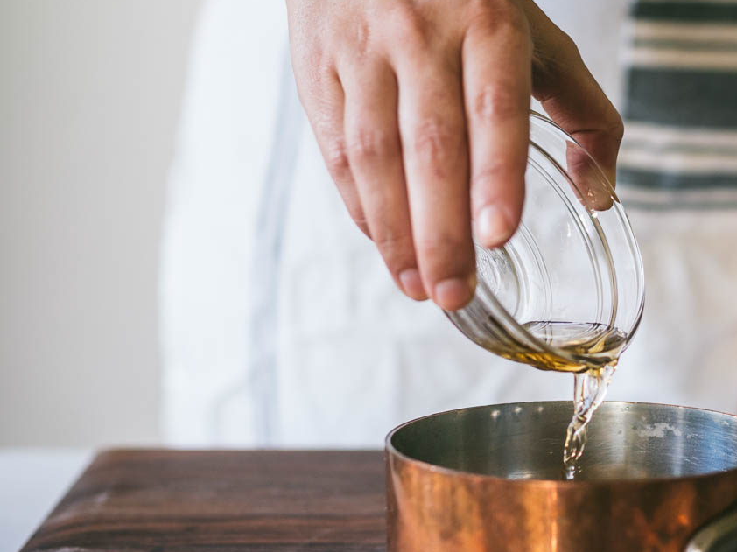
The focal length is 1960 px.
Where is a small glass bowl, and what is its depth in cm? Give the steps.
Position in the image: (559, 267)
Opposite edges: (543, 367), (575, 141)
Size in pixels = sqrt((575 - 543)**2 + (367 - 141)**2) = 228 px
Actual size ~ 9.4 cm
Depth = focal length * actual size / size in pixels = 1960 * 9.4 / 228 = 80.8 cm
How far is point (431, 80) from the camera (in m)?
0.682
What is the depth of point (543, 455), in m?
0.841
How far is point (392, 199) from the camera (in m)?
0.691
